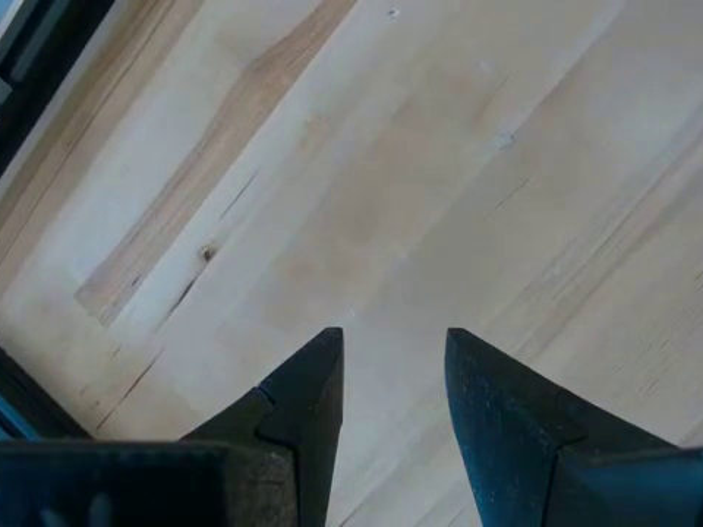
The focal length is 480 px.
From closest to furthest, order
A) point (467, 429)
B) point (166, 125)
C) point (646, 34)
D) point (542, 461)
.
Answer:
1. point (542, 461)
2. point (467, 429)
3. point (646, 34)
4. point (166, 125)

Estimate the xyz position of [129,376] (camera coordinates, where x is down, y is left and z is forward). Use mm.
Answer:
(57, 112, 238)

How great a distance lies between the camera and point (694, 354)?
0.617 ft

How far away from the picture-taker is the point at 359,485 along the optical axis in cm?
21.9

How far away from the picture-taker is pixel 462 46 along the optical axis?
198 millimetres

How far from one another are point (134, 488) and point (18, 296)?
26.6cm

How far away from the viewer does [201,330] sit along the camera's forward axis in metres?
0.229

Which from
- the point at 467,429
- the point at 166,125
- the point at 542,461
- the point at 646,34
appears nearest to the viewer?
the point at 542,461

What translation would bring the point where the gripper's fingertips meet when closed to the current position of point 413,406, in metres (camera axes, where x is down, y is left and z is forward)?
(0.044, -0.016, 0.102)

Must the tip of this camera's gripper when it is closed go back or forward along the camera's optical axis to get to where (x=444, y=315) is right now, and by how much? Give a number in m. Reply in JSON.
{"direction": "forward", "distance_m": 0.097}

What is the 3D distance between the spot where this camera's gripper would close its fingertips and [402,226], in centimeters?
10.5

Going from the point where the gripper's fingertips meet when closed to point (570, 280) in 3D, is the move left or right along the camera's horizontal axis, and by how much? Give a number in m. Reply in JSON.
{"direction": "right", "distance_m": 0.080}

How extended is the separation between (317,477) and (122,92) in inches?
8.76

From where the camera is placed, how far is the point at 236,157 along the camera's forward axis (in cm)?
22.0

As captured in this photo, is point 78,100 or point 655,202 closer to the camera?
point 655,202

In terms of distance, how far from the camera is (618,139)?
189mm

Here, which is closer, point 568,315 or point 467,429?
point 467,429

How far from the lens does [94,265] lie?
0.238 meters

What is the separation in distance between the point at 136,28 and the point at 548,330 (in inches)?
9.20

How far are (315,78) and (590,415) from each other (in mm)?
185

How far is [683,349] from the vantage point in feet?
0.619

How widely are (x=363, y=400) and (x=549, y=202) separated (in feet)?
0.388

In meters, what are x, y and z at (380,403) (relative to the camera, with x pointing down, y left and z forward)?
(0.063, -0.013, 0.215)

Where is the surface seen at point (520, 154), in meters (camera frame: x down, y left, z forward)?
(-0.045, -0.070, 0.196)

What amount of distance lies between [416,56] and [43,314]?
22.4cm

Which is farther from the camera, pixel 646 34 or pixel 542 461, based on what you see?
pixel 646 34

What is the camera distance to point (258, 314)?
0.223 metres
